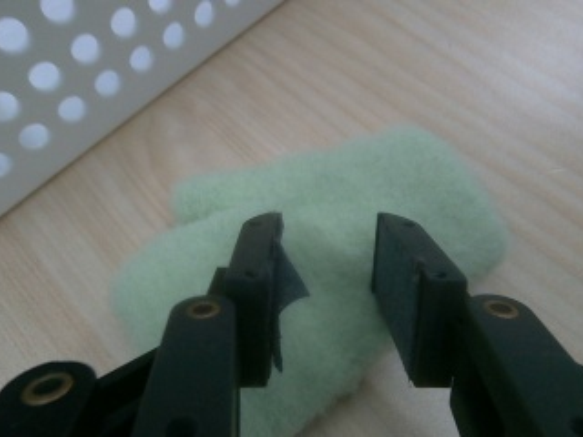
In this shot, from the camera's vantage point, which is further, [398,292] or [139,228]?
[139,228]

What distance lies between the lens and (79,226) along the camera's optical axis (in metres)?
0.143

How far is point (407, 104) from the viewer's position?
156 millimetres

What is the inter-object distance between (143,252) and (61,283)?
0.106 feet

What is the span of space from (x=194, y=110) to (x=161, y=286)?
0.257ft

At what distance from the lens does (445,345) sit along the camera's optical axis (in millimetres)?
72

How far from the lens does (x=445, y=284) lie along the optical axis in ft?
0.231

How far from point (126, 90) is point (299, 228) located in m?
0.086

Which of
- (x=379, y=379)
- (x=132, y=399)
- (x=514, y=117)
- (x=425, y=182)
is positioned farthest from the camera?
(x=514, y=117)

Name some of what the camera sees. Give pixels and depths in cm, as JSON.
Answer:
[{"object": "cloth", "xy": [425, 172], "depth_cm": 12.8}, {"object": "basket", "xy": [15, 101], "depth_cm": 11.7}]

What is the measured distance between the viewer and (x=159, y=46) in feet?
0.475

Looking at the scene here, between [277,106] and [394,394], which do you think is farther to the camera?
[277,106]

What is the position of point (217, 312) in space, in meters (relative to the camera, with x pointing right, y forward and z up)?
(-0.013, 0.068, -0.016)

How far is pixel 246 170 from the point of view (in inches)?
5.60

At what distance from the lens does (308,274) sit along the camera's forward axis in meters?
0.112

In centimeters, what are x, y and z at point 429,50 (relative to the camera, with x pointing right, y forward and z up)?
(5.8, 16.6, 7.1)

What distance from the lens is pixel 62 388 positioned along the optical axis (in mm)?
55
